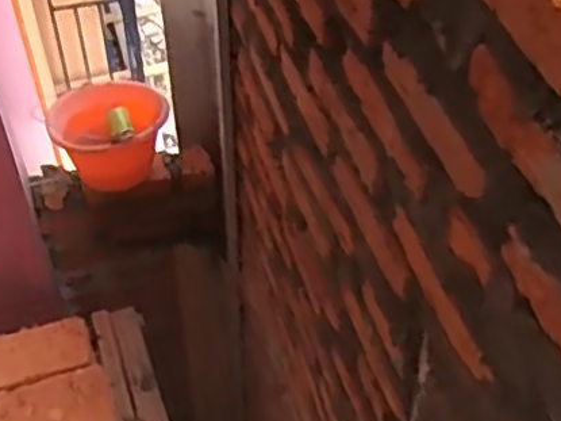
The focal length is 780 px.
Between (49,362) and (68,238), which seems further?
(68,238)

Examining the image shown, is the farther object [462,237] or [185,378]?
[185,378]

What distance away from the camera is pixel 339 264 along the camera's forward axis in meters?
0.99

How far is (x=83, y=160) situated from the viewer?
182.0 cm

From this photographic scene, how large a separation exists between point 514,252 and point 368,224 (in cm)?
30.6

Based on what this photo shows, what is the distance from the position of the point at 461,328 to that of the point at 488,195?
157mm

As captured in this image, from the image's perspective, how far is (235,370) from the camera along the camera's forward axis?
7.992 ft

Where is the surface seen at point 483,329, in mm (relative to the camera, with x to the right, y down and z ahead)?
(157, 91, 606)

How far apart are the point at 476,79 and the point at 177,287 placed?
1.84 metres

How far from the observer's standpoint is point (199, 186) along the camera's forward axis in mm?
1950

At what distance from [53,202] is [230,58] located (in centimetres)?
71.6

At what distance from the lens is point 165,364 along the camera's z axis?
8.125 ft

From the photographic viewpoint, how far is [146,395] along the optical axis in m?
1.73

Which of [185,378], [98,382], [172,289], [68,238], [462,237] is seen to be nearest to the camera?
[462,237]

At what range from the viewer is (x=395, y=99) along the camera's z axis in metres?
0.69

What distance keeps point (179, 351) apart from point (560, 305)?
2.07 meters

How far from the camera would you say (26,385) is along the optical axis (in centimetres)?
156.0

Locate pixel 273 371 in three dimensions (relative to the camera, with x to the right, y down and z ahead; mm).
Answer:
(-14, 335, 1656)

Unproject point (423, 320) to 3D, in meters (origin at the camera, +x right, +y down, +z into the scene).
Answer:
(0.135, 0.102, 0.739)

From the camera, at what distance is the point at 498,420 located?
0.62m

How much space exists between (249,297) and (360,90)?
1.13 m

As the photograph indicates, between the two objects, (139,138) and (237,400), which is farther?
(237,400)

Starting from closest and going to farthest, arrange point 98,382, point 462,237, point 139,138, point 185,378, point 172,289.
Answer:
1. point 462,237
2. point 98,382
3. point 139,138
4. point 172,289
5. point 185,378
